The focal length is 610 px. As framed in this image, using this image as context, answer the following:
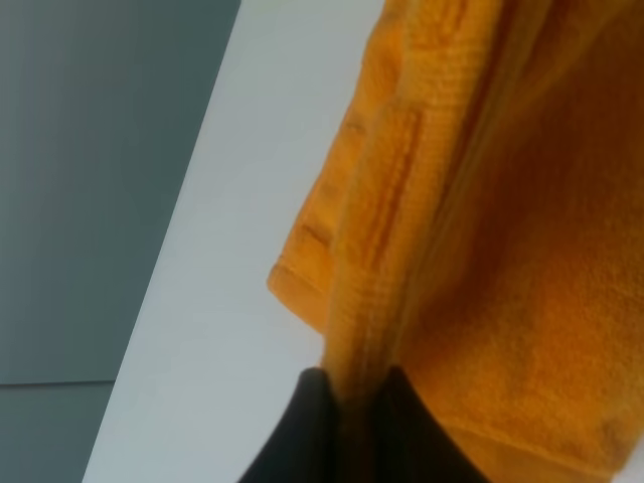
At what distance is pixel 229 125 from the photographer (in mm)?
367

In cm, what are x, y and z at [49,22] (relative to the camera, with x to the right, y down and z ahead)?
(-20.4, -16.3, 46.5)

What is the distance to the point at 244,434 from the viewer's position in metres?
0.327

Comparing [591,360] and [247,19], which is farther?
[247,19]

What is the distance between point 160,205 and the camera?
0.572m

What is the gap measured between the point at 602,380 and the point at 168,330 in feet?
0.858

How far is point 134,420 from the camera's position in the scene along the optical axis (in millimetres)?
389

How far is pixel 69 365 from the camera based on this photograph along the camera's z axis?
61.9 centimetres

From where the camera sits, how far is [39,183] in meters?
0.519

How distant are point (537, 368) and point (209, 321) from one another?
20.7 centimetres

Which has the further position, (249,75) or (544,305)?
(249,75)

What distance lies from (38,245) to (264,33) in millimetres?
307

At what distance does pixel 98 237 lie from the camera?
558mm

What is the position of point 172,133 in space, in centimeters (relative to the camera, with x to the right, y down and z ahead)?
(-12.8, -9.1, 52.8)

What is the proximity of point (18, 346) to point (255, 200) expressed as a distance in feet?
1.177

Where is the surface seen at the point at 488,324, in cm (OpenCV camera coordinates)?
(5.6, 2.8, 20.5)

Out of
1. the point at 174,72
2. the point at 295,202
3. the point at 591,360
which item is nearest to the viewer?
the point at 591,360

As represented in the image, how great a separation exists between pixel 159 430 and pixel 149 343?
0.054m

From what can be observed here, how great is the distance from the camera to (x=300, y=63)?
1.091 feet

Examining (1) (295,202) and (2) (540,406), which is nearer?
(2) (540,406)

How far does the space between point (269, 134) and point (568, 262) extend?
194 mm

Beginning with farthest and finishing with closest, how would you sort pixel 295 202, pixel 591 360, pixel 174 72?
pixel 174 72 > pixel 295 202 > pixel 591 360

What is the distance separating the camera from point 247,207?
0.349m
